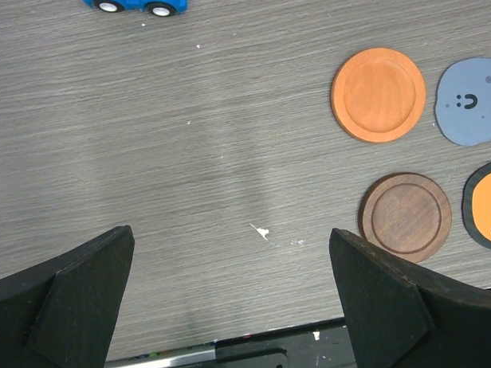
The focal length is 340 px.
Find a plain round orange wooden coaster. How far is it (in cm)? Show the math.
Location: (379, 91)
Edges: (331, 95), (426, 95)
Apparent size = 426 - 331 = 95 px
Actual size ≈ 9.2 cm
Distance from the camera = focal length × actual size / apparent size = 340 × 9.2 / 95 = 32.9 cm
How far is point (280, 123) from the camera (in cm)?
33.2
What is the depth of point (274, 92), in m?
0.330
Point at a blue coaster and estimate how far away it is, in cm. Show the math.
Location: (477, 108)
Edges: (478, 58), (478, 143)
Apparent size = 143 - 58 = 85 px
Actual size ≈ 8.2 cm
Distance from the camera = focal length × actual size / apparent size = 340 × 8.2 / 85 = 32.8 cm
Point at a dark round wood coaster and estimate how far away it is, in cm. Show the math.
Location: (404, 214)
Edges: (366, 194), (448, 234)
Apparent size = √((448 - 366)² + (234 - 194)²) = 91 px
Actual size ≈ 9.0 cm
Distance from the camera = focal length × actual size / apparent size = 340 × 9.0 / 91 = 33.6 cm
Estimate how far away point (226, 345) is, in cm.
34.4
